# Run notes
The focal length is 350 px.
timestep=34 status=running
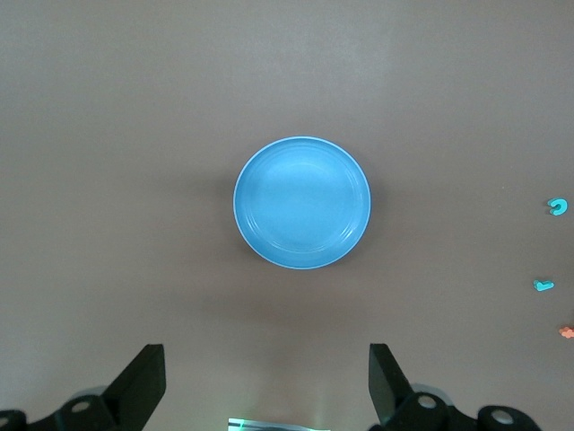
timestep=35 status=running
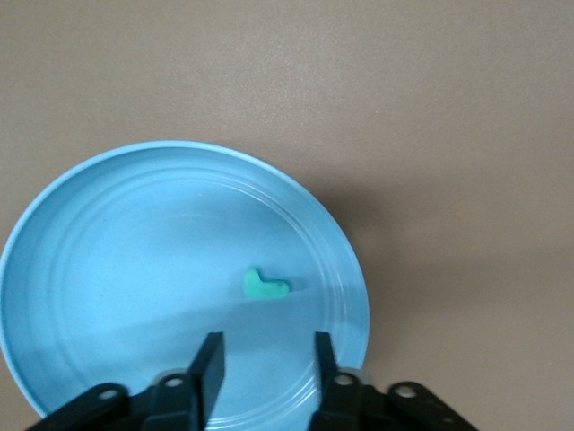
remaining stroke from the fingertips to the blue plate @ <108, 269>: 3.8 cm
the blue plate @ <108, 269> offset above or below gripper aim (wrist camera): up 3.0 cm
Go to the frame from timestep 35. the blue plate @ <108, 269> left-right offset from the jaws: left 9.5 cm
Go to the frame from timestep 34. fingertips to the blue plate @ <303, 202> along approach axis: 36.1 cm
